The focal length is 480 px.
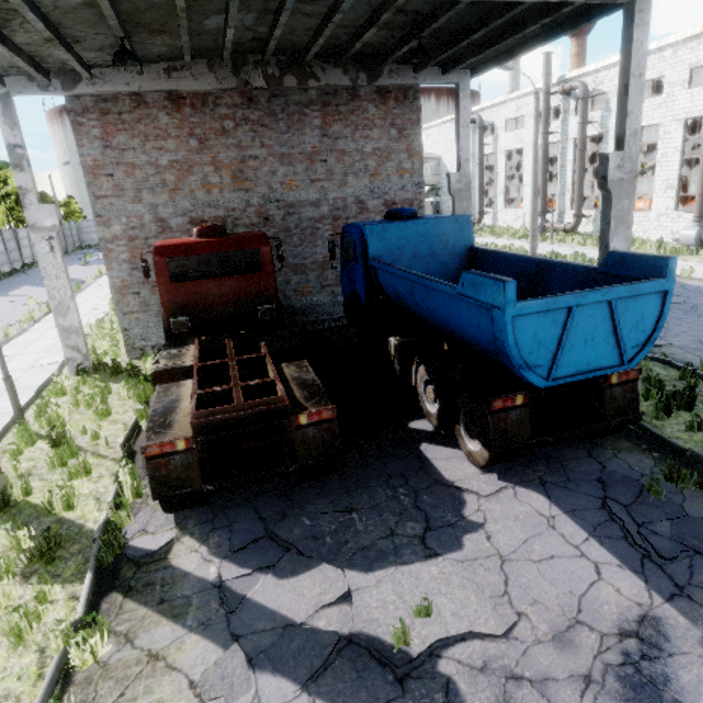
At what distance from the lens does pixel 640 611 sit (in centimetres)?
519

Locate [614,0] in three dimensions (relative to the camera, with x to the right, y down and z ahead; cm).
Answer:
(505, -673, 907)

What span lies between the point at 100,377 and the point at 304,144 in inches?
367

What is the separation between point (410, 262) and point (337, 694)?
9.09 m

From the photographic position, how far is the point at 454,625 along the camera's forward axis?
5.18 m

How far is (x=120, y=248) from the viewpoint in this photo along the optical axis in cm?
1479

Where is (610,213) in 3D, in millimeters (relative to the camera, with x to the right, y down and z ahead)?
(5539, -2948, 10195)

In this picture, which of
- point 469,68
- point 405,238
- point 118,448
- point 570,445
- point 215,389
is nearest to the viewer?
point 215,389

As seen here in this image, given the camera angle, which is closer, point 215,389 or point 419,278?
point 215,389

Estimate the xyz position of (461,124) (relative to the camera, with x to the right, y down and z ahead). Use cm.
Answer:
(366, -751, 1582)

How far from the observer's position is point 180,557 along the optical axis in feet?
21.9

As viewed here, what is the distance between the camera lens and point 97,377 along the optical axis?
13.7m

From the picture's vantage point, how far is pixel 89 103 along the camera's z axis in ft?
44.5

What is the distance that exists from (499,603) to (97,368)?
13262 millimetres

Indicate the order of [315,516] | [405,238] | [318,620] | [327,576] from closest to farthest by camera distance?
1. [318,620]
2. [327,576]
3. [315,516]
4. [405,238]

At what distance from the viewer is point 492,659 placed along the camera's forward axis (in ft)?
15.9

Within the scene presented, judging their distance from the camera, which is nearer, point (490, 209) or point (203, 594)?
point (203, 594)

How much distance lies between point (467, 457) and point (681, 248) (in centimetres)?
2396

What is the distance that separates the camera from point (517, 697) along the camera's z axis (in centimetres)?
446

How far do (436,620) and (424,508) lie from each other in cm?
201

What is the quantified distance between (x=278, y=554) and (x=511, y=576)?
2971mm

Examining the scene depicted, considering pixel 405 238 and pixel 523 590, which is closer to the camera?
pixel 523 590

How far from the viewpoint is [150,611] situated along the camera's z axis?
584cm
